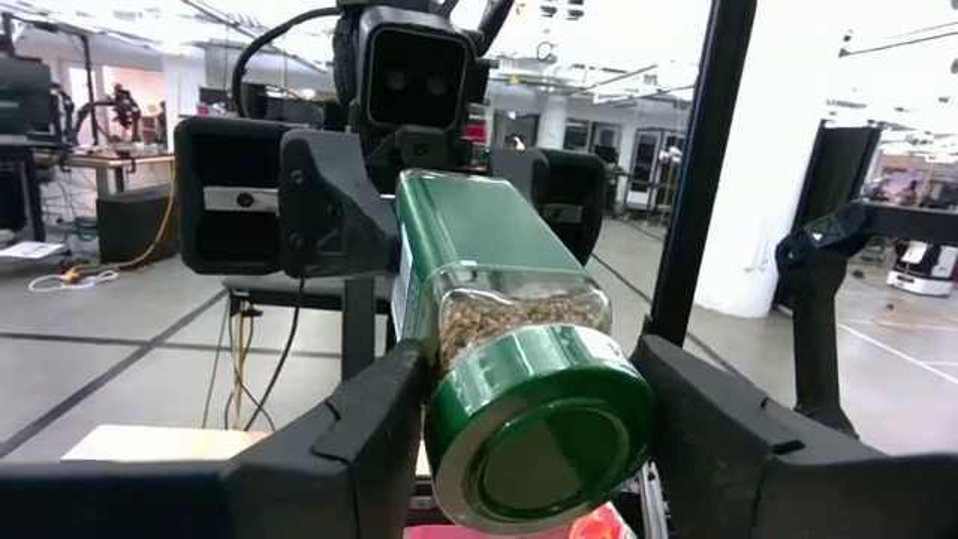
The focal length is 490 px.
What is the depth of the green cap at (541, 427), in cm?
8.6
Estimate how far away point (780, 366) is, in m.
3.379
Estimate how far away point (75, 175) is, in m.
4.393
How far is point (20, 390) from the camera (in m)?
2.353
